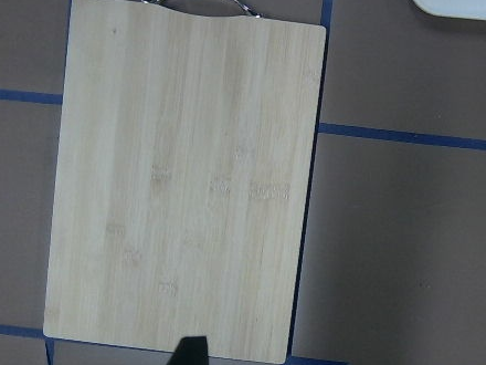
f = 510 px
The true width of the board at (190, 110) is 10 inches.
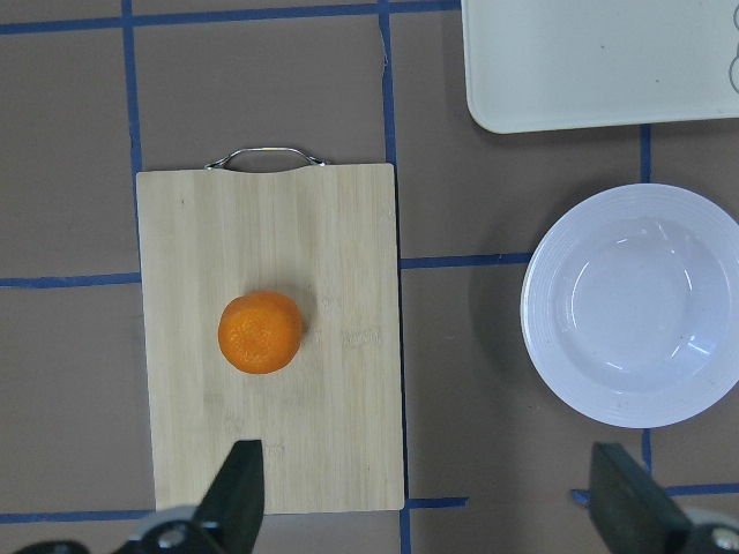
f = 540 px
The true width of the orange at (260, 329) is 3 inches.
